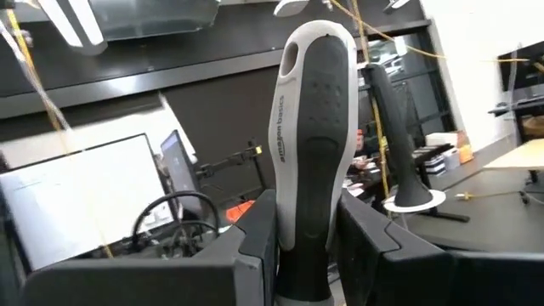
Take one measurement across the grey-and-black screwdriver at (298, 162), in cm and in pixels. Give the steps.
Physical size ~ 2.5 cm
Endpoints: (272, 160), (348, 167)
Apparent size = sqrt((348 - 272)**2 + (167 - 160)**2) = 76 px
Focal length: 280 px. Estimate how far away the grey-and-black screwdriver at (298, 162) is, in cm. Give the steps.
Depth = focal length * physical size / apparent size = 280 * 2.5 / 76 = 9.2 cm
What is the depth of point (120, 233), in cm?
249.2
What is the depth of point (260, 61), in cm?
355.8
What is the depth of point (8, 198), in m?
2.210
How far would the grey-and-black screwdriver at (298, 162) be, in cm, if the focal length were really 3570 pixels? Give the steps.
Depth = focal length * physical size / apparent size = 3570 * 2.5 / 76 = 117.4 cm
